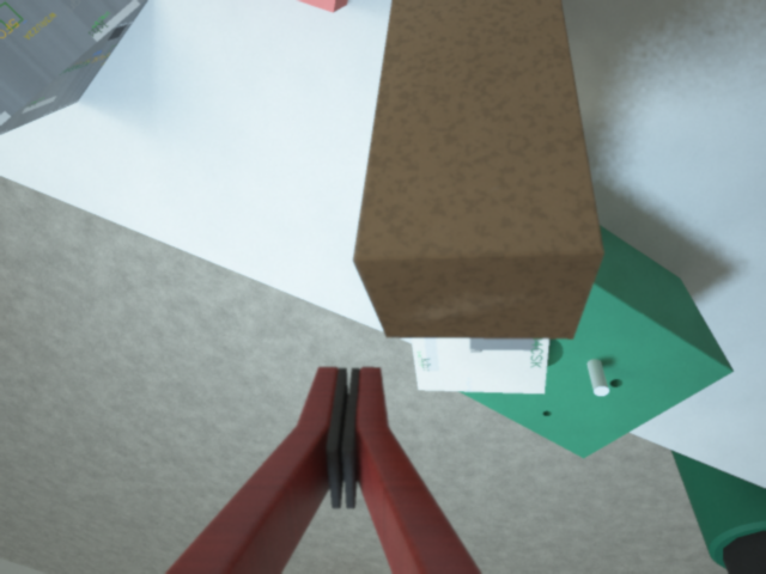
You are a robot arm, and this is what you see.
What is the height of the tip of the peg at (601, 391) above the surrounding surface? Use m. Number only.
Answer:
0.016
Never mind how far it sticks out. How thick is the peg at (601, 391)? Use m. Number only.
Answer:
0.006
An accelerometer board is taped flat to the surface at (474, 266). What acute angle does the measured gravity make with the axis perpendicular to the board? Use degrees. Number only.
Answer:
23
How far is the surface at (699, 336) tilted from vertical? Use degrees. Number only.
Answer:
0
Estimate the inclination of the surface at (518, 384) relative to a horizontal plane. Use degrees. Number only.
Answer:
0
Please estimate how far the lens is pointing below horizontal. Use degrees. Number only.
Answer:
52
